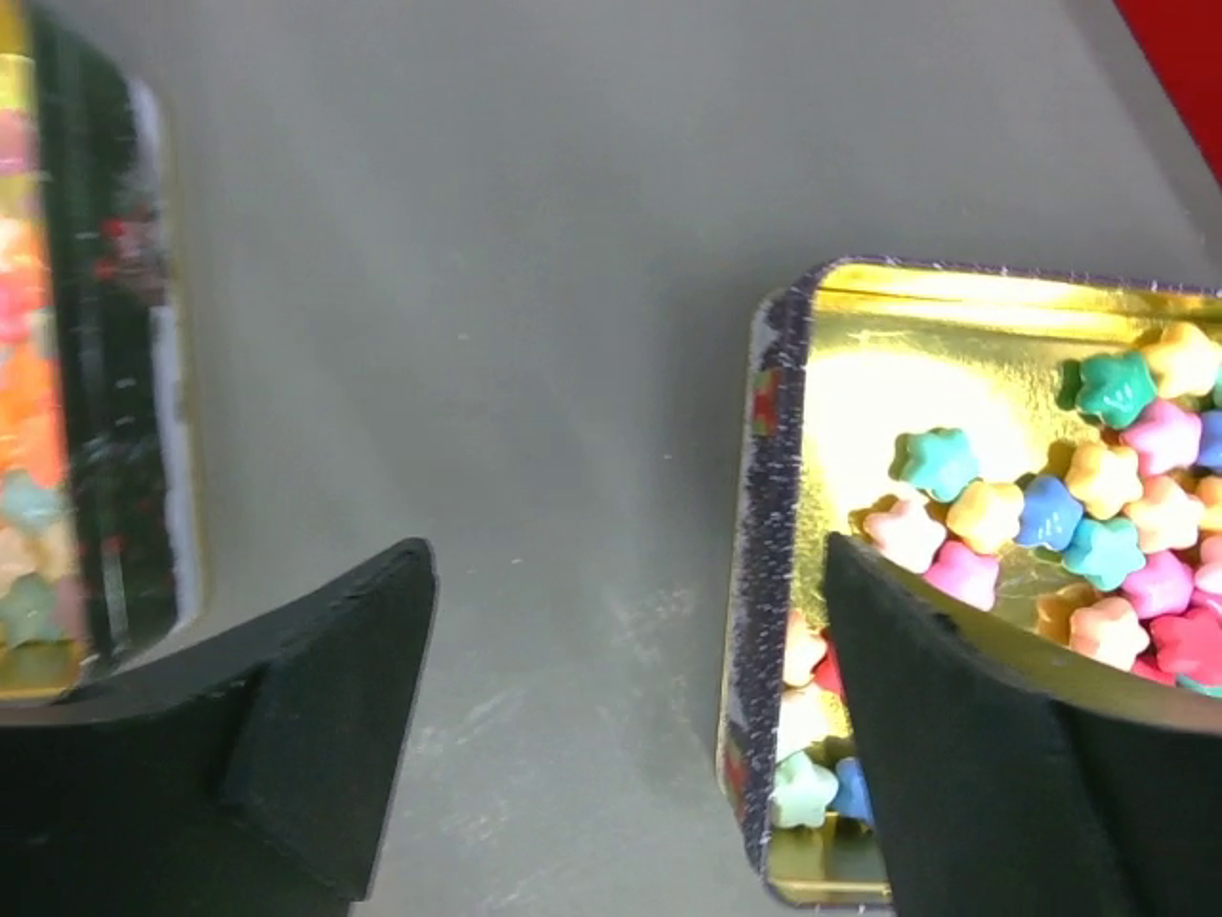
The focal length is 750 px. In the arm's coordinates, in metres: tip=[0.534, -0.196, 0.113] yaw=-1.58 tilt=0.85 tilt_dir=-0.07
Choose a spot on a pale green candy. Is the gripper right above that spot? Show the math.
Pale green candy: at (804, 788)
Spot straight below the gripper: (611, 513)
Error right in the picture: about 0.059 m
Error up in the picture: about -0.084 m
Picture right, in the arm's axes = (cos(yaw), sin(yaw)) = (cos(-1.58), sin(-1.58)) = (-0.009, -1.000)
Picture up, in the arm's axes = (-sin(yaw), cos(yaw)) = (1.000, -0.009)
Move = error right * picture right + error up * picture up = 0.059 * (-0.009, -1.000) + (-0.084) * (1.000, -0.009) = (-0.085, -0.058) m
New position = tip + move = (0.534, -0.196) + (-0.085, -0.058) = (0.449, -0.254) m
Distance to move = sqrt((-0.085)^2 + (-0.058)^2) = 0.103 m
Lined up (within 0.02 m)? 0.103 >= 0.02, so no
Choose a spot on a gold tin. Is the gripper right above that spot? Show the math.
Gold tin: at (875, 352)
Spot straight below the gripper: (611, 513)
Error right in the picture: about 0.083 m
Error up in the picture: about 0.050 m
Picture right, in the arm's axes = (cos(yaw), sin(yaw)) = (cos(-1.58), sin(-1.58)) = (-0.009, -1.000)
Picture up, in the arm's axes = (-sin(yaw), cos(yaw)) = (1.000, -0.009)
Move = error right * picture right + error up * picture up = 0.083 * (-0.009, -1.000) + 0.050 * (1.000, -0.009) = (0.049, -0.083) m
New position = tip + move = (0.534, -0.196) + (0.049, -0.083) = (0.583, -0.279) m
Distance to move = sqrt(0.049^2 + (-0.083)^2) = 0.096 m
Lined up (within 0.02 m)? 0.096 >= 0.02, so no
